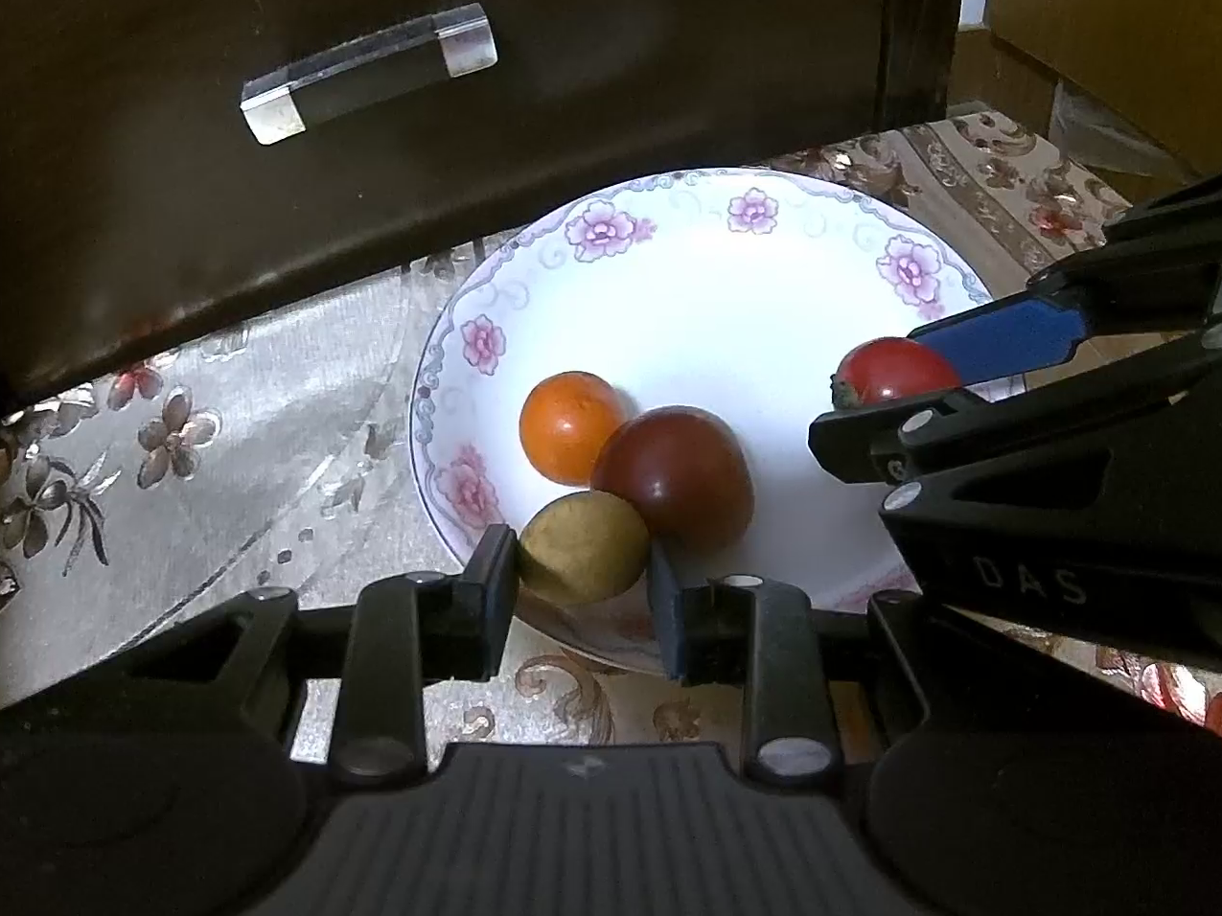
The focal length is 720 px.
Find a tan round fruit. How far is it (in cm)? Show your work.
Pixel: (583, 546)
Edges: (585, 491), (585, 605)
Span in pixels = 605 - 491 = 114 px
Physical span ≈ 2.4 cm
Distance from the camera = focal length · physical span / span in pixels = 720 · 2.4 / 114 = 15.2 cm
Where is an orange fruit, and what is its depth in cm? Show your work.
Pixel: (572, 426)
Edges: (538, 471), (597, 376)
Span in pixels = √((597 - 538)² + (471 - 376)²) = 112 px
Physical span ≈ 3.1 cm
Distance from the camera = focal length · physical span / span in pixels = 720 · 3.1 / 112 = 19.9 cm
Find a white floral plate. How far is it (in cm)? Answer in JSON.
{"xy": [778, 299], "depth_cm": 23.8}
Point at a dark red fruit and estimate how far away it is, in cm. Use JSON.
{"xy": [673, 475], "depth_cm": 16.3}
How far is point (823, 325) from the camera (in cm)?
22.9
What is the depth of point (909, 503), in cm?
10.0
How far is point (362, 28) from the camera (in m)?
0.216
